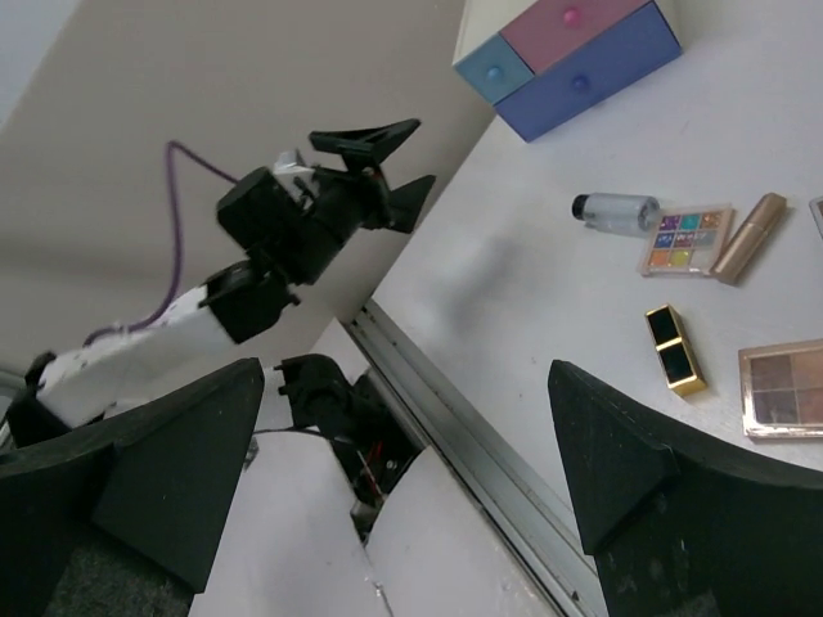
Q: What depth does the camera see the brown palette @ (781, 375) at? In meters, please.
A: 0.355 meters.
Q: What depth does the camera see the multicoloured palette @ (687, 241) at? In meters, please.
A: 0.462 meters.
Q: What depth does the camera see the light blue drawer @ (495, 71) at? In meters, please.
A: 0.648 meters.
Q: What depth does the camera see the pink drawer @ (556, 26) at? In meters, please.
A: 0.585 meters.
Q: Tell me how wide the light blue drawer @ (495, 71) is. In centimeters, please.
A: 6.6 centimeters.
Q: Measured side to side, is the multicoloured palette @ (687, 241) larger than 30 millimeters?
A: Yes.
